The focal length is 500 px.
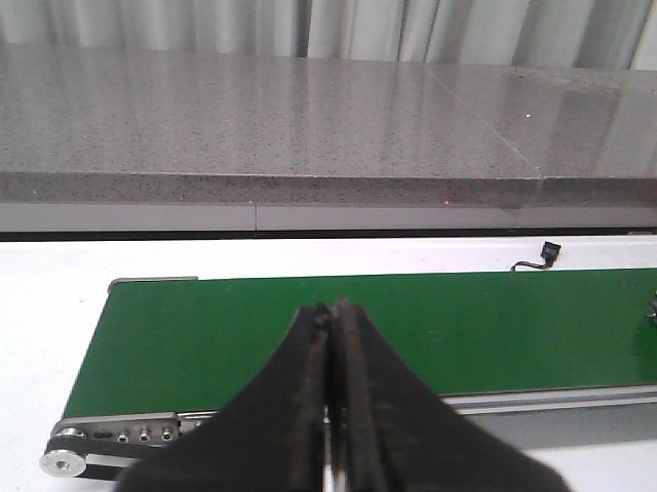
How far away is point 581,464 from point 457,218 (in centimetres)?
35.3

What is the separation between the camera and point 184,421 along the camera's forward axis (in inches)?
13.68

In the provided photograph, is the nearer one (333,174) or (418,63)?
(333,174)

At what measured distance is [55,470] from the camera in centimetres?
32.4

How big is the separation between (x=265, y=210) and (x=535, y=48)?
1.015 meters

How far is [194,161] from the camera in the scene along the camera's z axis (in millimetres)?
639

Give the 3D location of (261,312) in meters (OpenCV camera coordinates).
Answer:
(-0.060, 0.078, 0.445)

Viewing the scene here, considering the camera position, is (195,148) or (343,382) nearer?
(343,382)

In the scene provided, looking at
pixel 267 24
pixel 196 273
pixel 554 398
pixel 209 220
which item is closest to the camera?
pixel 554 398

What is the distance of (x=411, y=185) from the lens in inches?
25.57

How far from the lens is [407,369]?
0.283ft

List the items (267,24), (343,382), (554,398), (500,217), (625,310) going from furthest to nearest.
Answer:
(267,24) > (500,217) > (625,310) > (554,398) > (343,382)

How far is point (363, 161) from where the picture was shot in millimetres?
678

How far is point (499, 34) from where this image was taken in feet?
4.126

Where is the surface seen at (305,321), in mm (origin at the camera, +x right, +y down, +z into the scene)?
(-5, 21, 108)

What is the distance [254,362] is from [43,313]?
0.881ft

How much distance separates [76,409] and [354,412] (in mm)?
338

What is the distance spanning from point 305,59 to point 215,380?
0.945 metres

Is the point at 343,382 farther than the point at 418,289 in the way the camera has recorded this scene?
No

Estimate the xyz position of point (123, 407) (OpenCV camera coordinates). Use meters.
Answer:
(-0.142, 0.127, 0.351)

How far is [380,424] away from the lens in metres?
0.068

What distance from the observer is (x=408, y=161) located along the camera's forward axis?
0.689 metres

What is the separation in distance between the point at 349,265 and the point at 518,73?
0.830 meters
